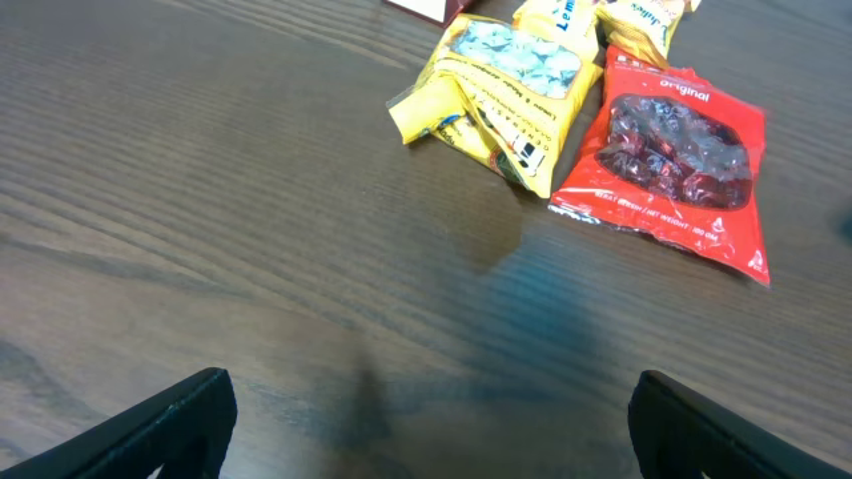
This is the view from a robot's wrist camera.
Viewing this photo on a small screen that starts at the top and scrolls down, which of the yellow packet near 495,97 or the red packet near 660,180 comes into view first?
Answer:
The yellow packet.
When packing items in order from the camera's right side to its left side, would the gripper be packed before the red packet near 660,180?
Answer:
No.
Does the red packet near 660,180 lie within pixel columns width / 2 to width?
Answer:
Yes.
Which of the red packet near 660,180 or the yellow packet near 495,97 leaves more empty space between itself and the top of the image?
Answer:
The red packet.
